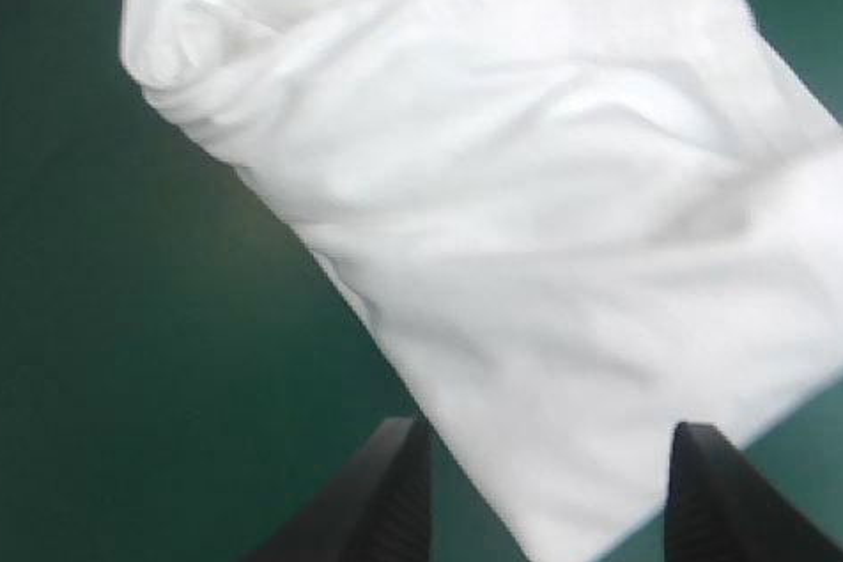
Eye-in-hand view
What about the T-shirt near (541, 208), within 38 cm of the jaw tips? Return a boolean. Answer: True
